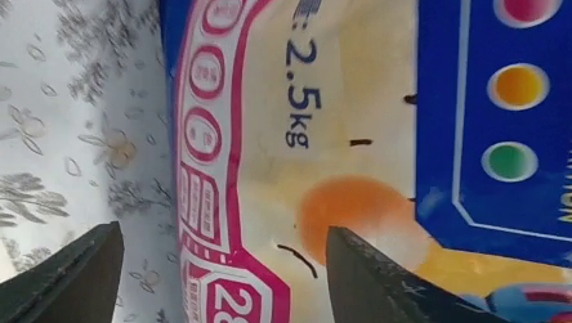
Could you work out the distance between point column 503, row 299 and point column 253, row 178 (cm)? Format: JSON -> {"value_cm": 7.9}
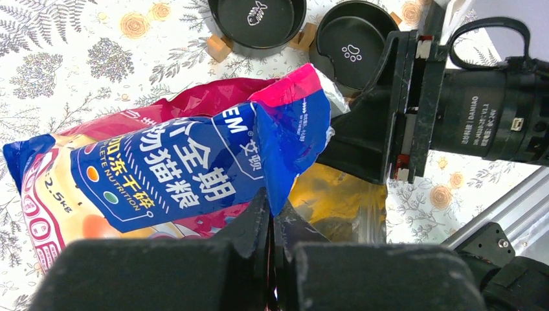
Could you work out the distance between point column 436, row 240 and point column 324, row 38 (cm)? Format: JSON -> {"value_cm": 36.2}
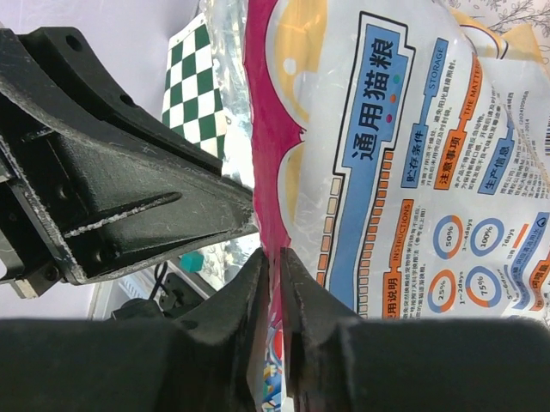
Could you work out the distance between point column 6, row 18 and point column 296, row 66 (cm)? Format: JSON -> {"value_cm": 55.2}
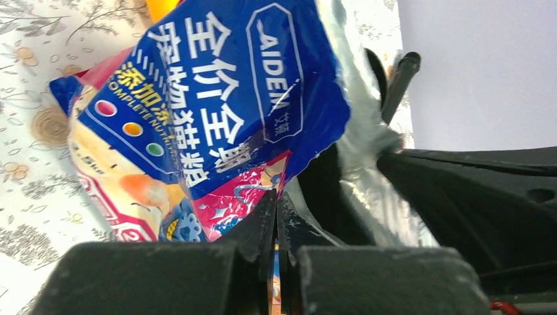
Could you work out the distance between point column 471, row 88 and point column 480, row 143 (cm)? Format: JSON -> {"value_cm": 12.9}
